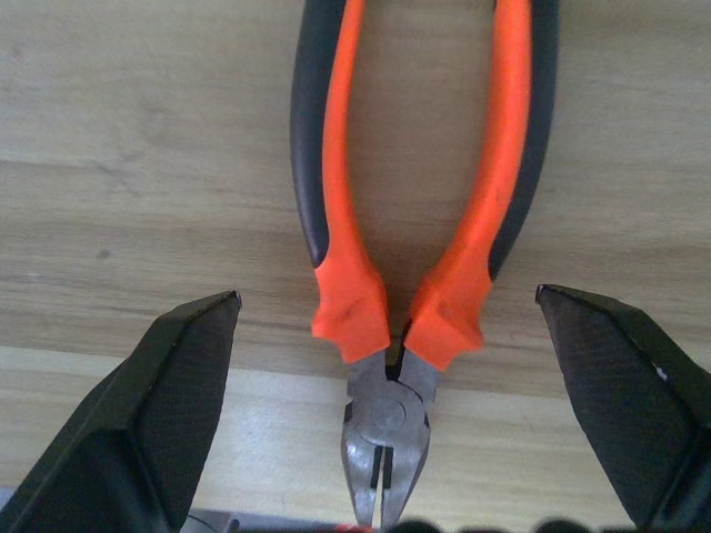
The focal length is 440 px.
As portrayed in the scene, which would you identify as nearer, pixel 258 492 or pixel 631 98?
pixel 631 98

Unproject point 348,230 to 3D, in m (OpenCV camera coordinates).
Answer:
(-0.001, -0.008, 0.101)

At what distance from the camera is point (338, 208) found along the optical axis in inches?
3.92

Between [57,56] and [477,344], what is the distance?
125 millimetres

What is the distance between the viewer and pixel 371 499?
0.405 feet

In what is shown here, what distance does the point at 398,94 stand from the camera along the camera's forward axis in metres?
0.104

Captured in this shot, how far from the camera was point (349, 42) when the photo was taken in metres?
0.090

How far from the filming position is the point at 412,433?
0.389ft

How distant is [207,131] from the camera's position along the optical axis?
0.362 ft

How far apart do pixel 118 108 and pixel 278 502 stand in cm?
13.4

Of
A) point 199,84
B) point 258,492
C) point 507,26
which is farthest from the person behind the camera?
point 258,492

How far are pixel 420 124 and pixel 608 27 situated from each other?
1.82 inches

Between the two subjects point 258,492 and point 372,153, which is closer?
point 372,153

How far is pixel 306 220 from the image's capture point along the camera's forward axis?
10.2cm

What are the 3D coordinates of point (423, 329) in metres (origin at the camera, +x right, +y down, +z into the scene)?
(0.018, 0.015, 0.106)

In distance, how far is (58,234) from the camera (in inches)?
4.85

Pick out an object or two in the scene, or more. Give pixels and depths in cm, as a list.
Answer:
- pliers (450, 294): 10.1 cm

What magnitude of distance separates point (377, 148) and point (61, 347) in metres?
0.115
